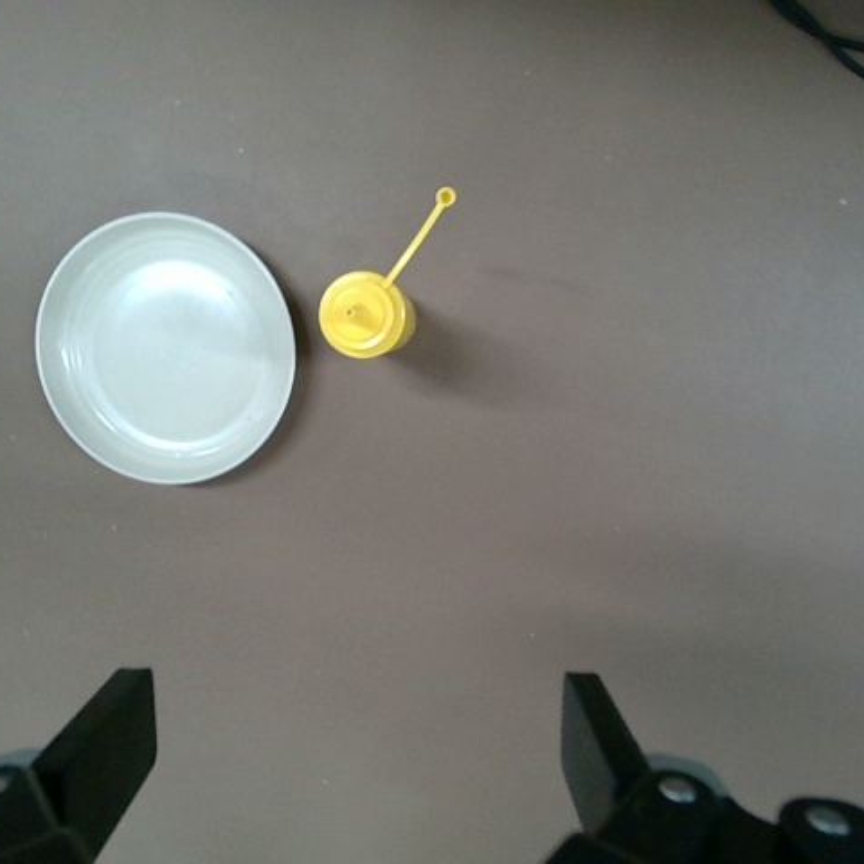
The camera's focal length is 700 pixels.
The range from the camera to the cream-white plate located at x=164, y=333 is 529mm.
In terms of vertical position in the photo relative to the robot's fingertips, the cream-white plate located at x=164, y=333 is further up.
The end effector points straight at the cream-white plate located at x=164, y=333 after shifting 173mm left and 94mm up.
